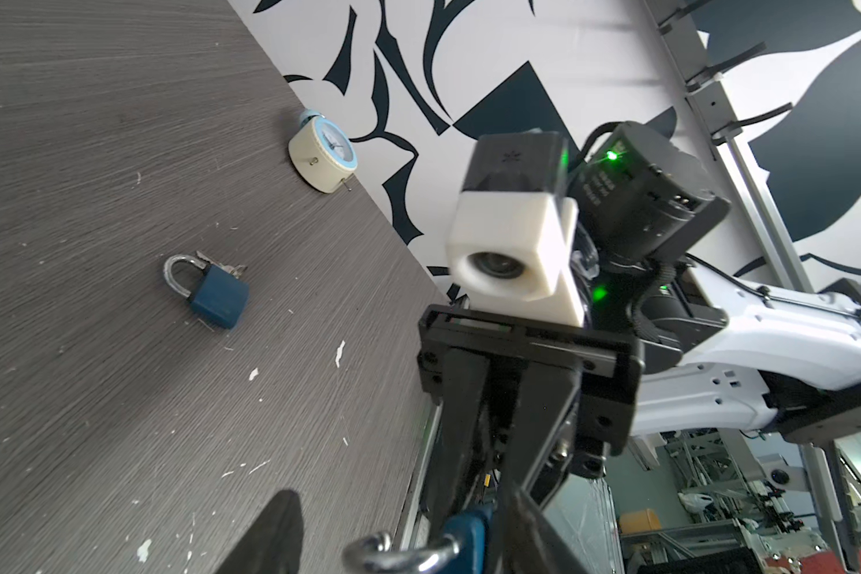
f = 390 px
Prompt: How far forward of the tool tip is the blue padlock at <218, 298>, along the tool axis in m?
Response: 0.237

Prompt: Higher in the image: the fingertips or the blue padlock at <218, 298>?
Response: the blue padlock at <218, 298>

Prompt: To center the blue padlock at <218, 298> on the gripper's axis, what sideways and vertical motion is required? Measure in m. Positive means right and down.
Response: -0.150, 0.067

